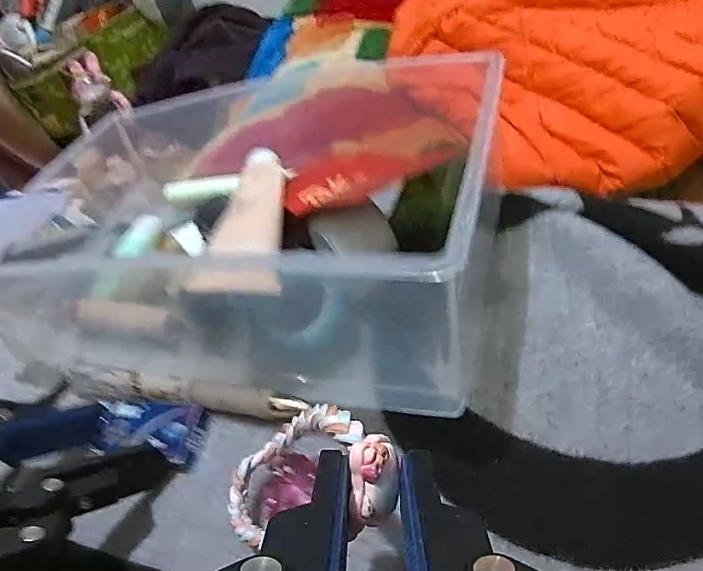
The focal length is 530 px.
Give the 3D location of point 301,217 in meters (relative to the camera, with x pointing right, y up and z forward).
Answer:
(-0.022, 0.030, 0.226)

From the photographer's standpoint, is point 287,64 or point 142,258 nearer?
point 142,258

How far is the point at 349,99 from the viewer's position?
269 mm

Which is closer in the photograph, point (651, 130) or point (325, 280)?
point (325, 280)

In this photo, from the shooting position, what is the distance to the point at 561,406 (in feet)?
0.561

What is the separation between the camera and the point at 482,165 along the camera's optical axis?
15.9cm

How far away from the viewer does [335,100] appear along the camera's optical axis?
0.272 meters

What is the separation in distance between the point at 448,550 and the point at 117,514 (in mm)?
152

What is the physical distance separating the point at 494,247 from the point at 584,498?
0.404ft

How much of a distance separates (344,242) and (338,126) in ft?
0.329

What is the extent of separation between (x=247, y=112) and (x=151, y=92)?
81.9 cm

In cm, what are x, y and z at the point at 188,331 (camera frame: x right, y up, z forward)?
(-6.0, -1.6, 18.7)

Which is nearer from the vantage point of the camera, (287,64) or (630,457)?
(630,457)

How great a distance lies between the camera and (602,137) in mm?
380

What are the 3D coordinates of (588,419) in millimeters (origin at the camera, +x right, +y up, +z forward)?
(82, -45, 164)

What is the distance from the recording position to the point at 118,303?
0.187m

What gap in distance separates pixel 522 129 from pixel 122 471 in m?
0.380

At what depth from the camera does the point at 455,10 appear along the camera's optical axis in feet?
1.686

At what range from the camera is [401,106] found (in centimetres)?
26.2

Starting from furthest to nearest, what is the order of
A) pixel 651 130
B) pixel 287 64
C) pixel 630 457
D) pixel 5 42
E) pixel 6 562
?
1. pixel 5 42
2. pixel 287 64
3. pixel 651 130
4. pixel 630 457
5. pixel 6 562

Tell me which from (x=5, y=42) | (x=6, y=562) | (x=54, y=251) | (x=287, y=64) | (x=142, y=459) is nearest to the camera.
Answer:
(x=6, y=562)

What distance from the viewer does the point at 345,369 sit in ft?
0.573

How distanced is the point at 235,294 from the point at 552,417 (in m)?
0.114
